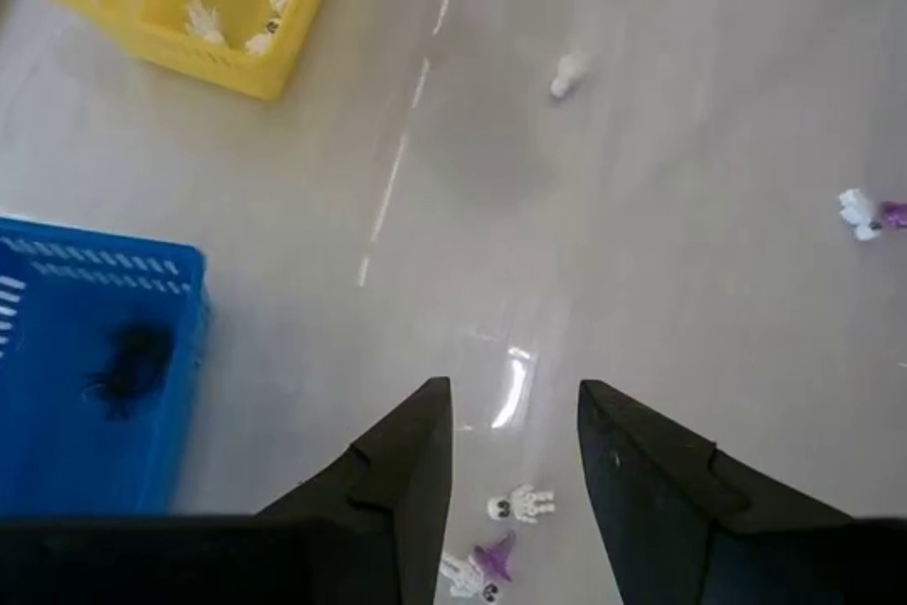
### vertically in the picture, does the tiny purple witch hat at <491, 555> go down or up to reach the yellow basket at <145, 24>?
up

### which way from the yellow basket at <145, 24> is the gripper in the image, left or right?
right

### hey, quick one: which side does the blue basket at <39, 286> need to scoot toward to be centred horizontally in the picture?
right

### Image-space vertical direction needed to move the blue basket at <39, 286> onto the yellow basket at <145, 24>: up or down?
up

### Which is it in the photo: is the tiny purple witch hat at <491, 555> to the left or to the right of the yellow basket at <145, 24>?
right

